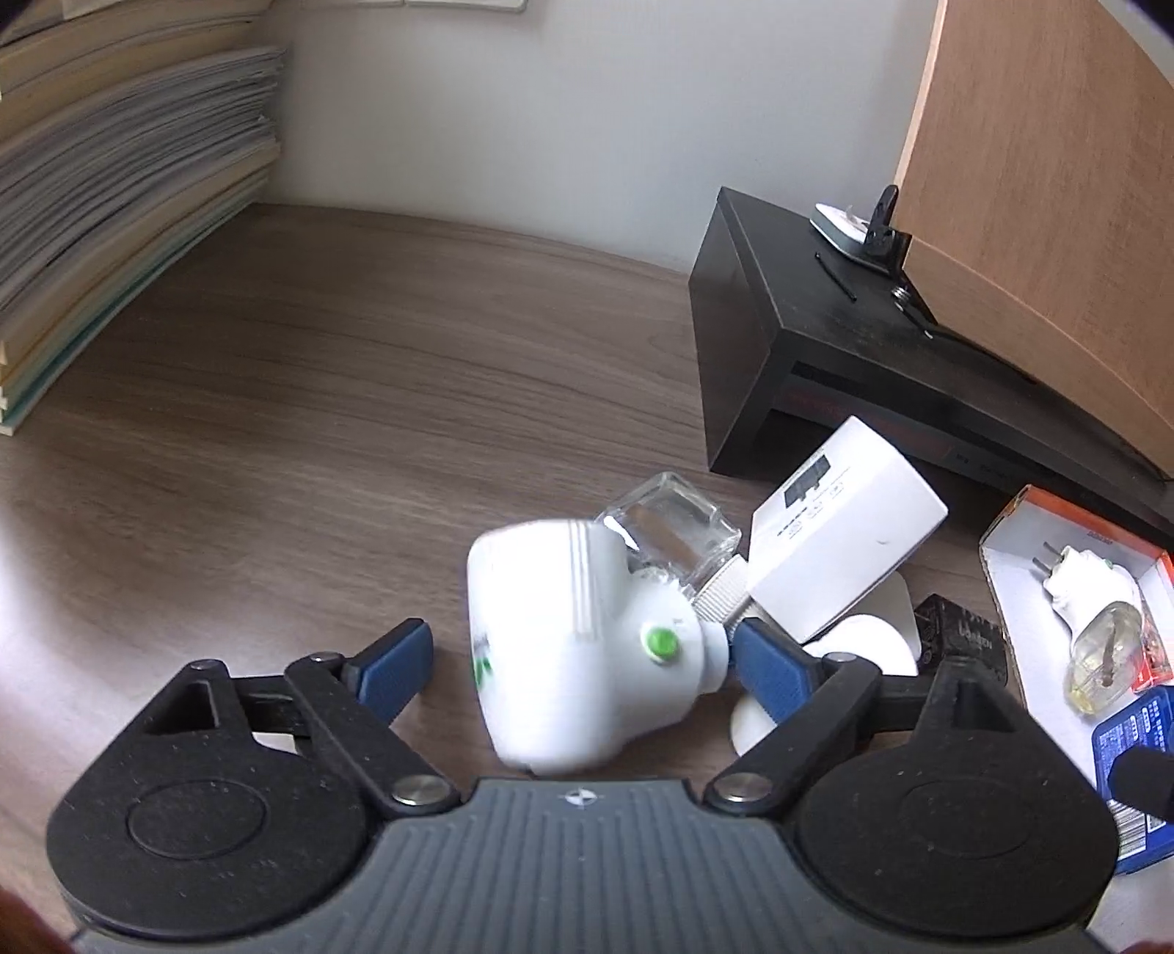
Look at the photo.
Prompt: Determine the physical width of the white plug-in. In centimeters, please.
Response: About 5.5 centimetres

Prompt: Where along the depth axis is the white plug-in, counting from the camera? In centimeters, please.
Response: About 11.4 centimetres

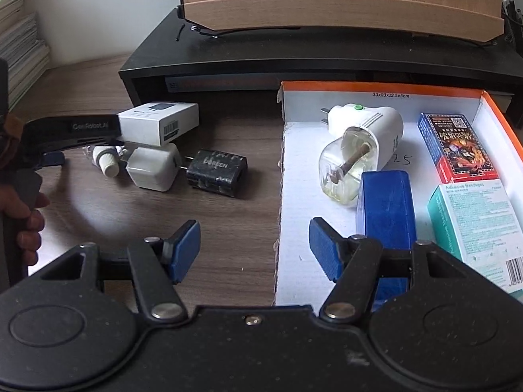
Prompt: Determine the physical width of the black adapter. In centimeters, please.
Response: About 4.7 centimetres

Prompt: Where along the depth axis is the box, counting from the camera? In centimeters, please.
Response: About 24.4 centimetres

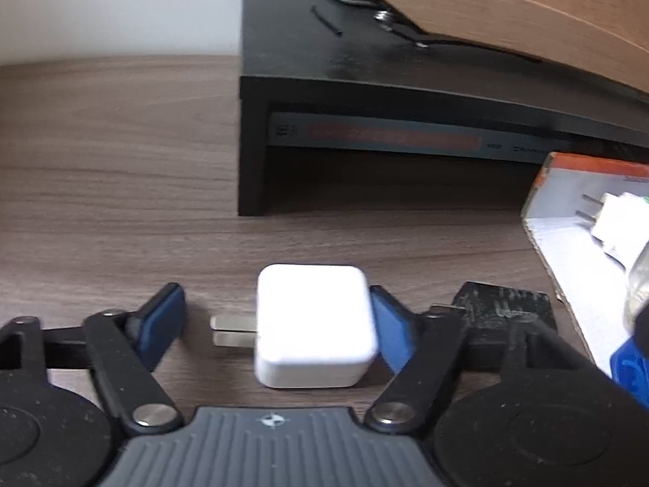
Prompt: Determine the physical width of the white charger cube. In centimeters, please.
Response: About 3.9 centimetres

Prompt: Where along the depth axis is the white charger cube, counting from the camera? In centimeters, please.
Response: About 12.4 centimetres

